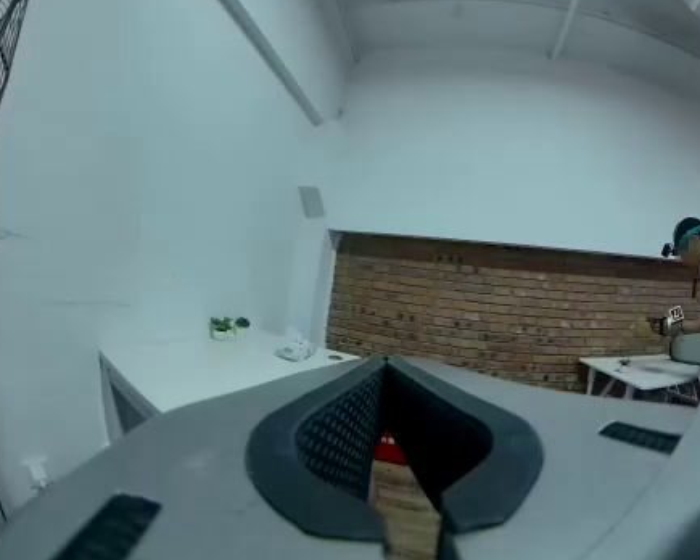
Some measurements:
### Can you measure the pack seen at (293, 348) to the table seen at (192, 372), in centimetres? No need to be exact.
The distance of the pack seen at (293, 348) from the table seen at (192, 372) is about 38 cm.

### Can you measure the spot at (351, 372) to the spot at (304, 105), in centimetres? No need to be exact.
The distance of the spot at (351, 372) from the spot at (304, 105) is about 155 cm.

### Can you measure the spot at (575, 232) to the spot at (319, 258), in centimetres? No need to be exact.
The distance of the spot at (575, 232) from the spot at (319, 258) is about 155 cm.

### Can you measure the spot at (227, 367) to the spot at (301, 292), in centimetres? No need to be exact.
The distance of the spot at (227, 367) from the spot at (301, 292) is about 79 cm.

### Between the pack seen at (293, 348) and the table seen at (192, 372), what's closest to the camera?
For the pack seen at (293, 348) versus the table seen at (192, 372), closer to the camera is the table.

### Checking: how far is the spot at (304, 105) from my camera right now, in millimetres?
The camera is separated from the spot at (304, 105) by 1201 mm.

